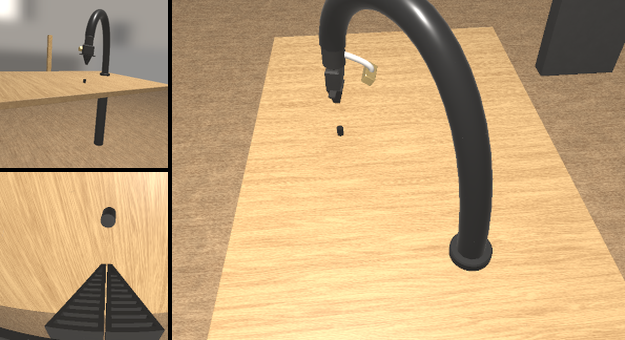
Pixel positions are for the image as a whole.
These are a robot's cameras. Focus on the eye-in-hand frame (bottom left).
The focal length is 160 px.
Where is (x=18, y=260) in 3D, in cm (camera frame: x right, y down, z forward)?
(-12.9, 1.1, 30.2)

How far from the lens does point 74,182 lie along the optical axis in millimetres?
189

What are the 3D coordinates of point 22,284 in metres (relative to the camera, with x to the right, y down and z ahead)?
(-0.138, 0.064, 0.347)

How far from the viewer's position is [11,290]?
1.247ft

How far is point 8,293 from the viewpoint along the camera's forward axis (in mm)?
394

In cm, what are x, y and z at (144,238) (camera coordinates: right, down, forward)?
(8.4, -2.4, 21.7)

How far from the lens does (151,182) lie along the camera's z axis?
0.168 metres

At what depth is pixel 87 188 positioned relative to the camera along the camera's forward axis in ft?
0.624

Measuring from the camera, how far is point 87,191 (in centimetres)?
19.3

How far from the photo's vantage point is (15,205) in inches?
8.95

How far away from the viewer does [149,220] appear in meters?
0.198

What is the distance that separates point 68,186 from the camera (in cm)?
19.4
